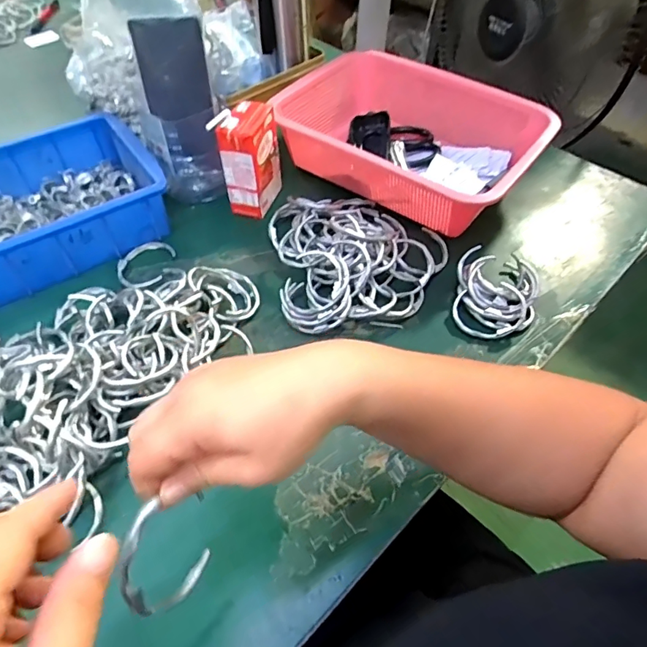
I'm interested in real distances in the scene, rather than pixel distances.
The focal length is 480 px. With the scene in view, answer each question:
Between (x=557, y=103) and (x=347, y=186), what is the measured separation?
0.35 m

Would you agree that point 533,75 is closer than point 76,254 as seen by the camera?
No

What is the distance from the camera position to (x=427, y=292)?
19.25 inches

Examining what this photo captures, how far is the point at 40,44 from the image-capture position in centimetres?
81.9

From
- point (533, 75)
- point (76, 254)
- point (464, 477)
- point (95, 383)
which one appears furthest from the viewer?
point (533, 75)

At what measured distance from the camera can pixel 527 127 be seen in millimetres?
574

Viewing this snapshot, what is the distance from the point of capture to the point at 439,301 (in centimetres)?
48.1

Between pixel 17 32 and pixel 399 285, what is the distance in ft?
2.78

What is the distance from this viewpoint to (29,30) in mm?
844

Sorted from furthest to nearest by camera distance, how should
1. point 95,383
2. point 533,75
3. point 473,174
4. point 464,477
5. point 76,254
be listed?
point 533,75
point 473,174
point 76,254
point 95,383
point 464,477

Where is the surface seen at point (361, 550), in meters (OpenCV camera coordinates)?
(0.027, 0.164, 0.345)

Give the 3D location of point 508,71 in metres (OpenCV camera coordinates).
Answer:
(0.276, -0.376, 0.711)

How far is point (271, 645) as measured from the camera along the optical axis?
0.31 metres

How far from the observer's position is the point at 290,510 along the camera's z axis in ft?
1.18

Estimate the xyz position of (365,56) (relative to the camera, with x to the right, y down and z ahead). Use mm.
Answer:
(55, -353, 629)

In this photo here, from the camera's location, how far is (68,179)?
56.7 centimetres

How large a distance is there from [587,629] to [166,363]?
33.5 centimetres

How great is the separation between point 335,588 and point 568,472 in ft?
0.57

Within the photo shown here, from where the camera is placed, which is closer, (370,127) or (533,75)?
(370,127)

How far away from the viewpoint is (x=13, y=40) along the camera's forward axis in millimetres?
828

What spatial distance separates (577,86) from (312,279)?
0.47 m

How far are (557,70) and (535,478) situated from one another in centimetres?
59.8

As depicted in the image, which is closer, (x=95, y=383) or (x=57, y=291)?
(x=95, y=383)
